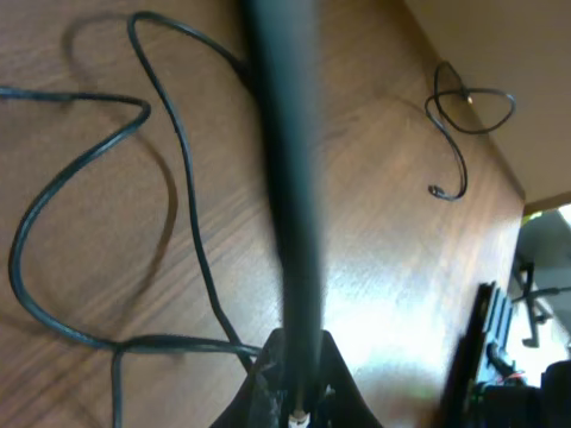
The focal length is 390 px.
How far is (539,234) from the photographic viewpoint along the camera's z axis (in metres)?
2.37

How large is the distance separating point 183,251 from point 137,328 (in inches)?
2.65

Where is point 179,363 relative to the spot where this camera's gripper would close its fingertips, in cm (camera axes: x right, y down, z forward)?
(-8.2, 7.5, 18.9)

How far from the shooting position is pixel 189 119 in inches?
14.08

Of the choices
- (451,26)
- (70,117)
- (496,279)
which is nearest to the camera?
(70,117)

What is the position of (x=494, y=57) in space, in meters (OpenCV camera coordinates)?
(0.397, -0.297, 0.707)

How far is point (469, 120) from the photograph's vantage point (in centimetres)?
74.3

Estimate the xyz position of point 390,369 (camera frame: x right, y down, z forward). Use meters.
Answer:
(0.114, 0.167, 0.408)

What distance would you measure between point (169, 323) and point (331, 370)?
9.58 inches

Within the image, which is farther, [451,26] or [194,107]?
[451,26]

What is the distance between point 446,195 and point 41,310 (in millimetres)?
543

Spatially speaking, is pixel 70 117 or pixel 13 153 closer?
pixel 13 153

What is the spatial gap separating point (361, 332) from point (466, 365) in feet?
0.66

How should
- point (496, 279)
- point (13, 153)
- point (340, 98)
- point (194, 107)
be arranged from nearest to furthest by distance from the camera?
point (13, 153) → point (194, 107) → point (340, 98) → point (496, 279)

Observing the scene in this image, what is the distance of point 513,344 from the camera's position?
1.751 feet

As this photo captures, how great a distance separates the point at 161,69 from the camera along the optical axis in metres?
0.36

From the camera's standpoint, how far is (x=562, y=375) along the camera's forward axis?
0.37 m

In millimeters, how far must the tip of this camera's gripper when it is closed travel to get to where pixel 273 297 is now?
257

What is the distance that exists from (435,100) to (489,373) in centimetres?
46.2

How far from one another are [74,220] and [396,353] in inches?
13.42

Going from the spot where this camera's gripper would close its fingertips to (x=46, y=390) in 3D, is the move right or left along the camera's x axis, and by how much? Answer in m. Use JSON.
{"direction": "left", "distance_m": 0.146}

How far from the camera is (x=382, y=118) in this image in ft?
1.82

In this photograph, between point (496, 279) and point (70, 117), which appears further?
point (496, 279)

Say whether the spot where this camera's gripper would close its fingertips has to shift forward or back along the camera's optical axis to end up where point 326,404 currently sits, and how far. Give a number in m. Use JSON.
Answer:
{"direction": "back", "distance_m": 0.034}

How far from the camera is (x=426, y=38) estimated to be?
2.442 ft

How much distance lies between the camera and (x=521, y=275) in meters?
2.52

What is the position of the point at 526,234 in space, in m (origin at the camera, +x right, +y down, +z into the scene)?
(1.575, 0.136, 2.421)
